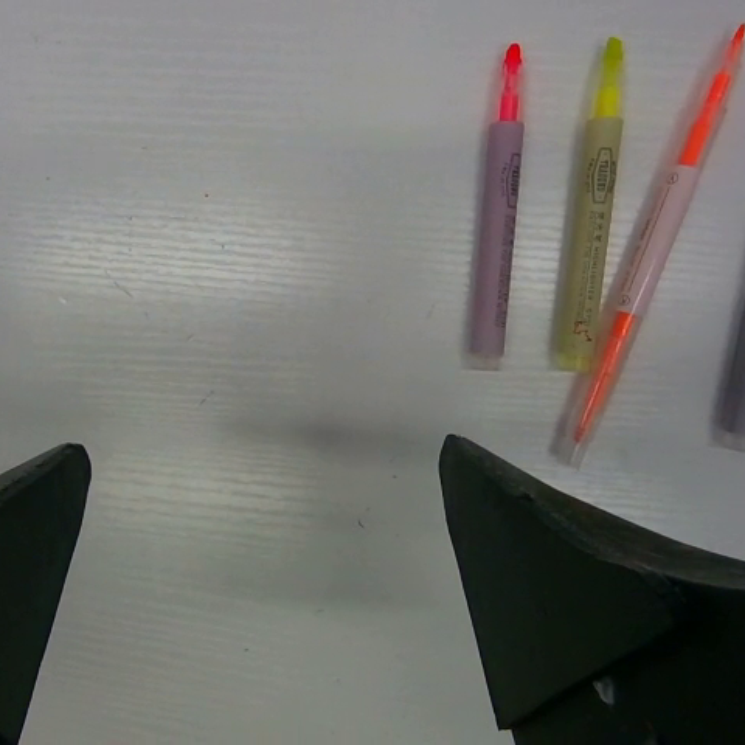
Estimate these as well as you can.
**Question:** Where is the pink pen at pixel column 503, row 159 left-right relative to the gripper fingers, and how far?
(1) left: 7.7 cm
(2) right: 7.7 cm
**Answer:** (2) right: 7.7 cm

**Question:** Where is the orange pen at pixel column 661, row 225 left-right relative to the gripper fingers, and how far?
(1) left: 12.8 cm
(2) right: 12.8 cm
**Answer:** (2) right: 12.8 cm

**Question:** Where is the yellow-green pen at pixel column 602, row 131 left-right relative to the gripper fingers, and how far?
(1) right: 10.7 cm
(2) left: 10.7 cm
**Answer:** (1) right: 10.7 cm

